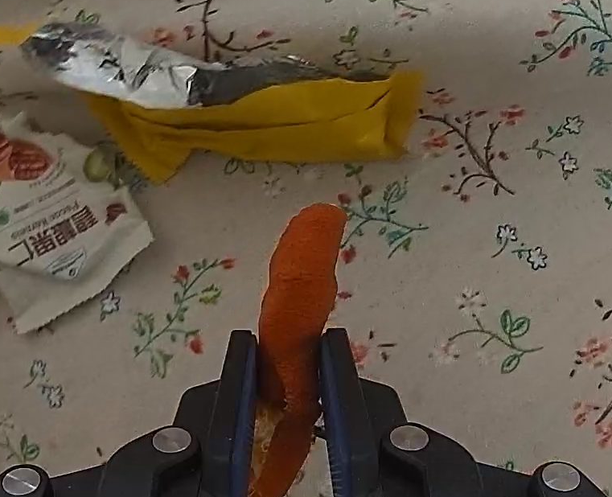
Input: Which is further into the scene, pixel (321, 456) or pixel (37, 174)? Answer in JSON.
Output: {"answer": "pixel (37, 174)"}
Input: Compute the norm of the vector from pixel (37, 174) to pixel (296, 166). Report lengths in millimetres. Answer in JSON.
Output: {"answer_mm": 116}
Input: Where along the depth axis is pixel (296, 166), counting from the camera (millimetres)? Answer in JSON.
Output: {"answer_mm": 206}
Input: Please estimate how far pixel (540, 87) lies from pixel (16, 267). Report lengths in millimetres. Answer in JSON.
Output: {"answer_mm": 223}
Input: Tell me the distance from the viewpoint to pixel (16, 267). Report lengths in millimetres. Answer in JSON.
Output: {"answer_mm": 185}
